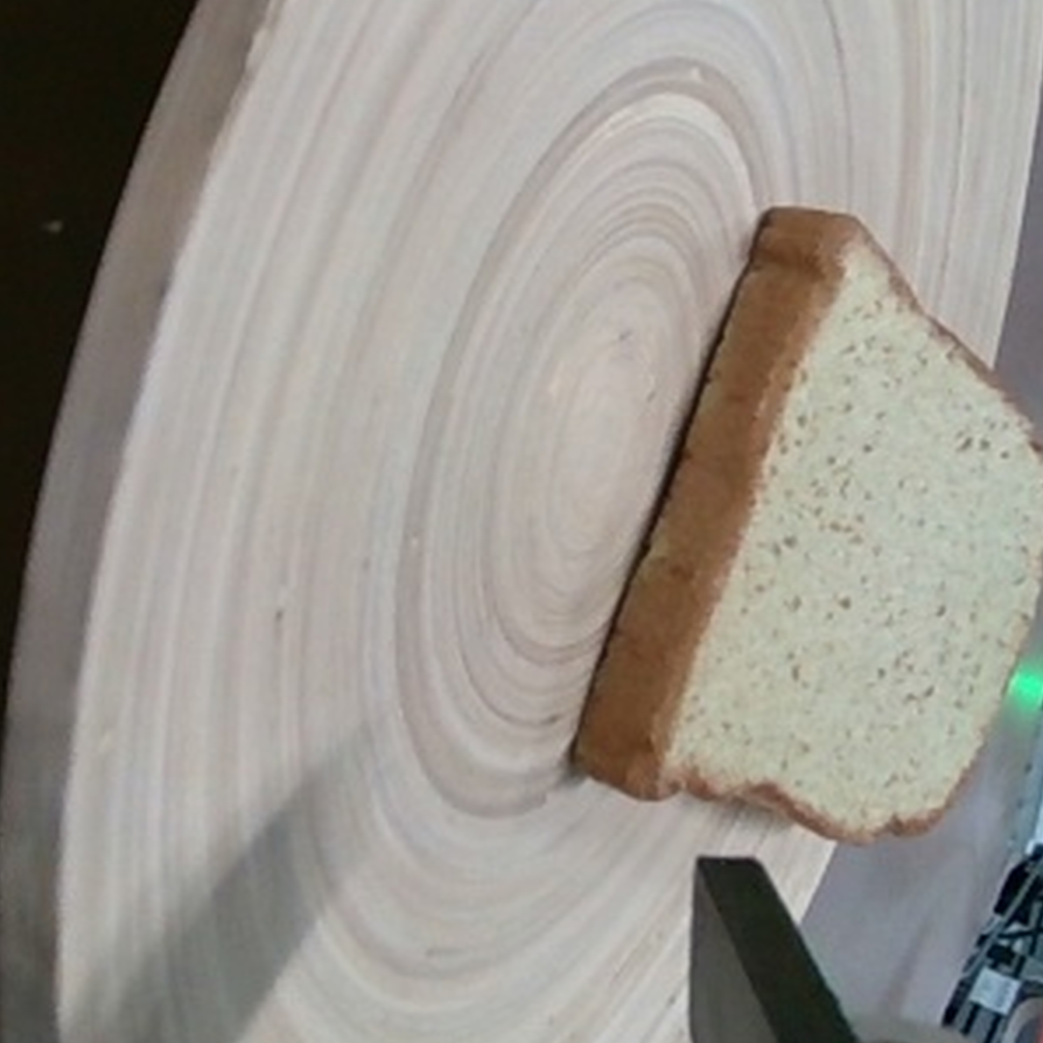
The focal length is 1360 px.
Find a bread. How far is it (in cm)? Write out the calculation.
Position in the image: (831, 596)
Edges: (756, 802), (934, 319)
Size in pixels = √((934 − 756)² + (802 − 319)²) = 515 px
Real size ≈ 10.6 cm
Distance = focal length × real size / size in pixels = 1360 × 10.6 / 515 = 28.0 cm
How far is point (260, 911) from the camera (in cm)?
15.9
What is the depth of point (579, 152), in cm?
19.9
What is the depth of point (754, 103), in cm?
24.6
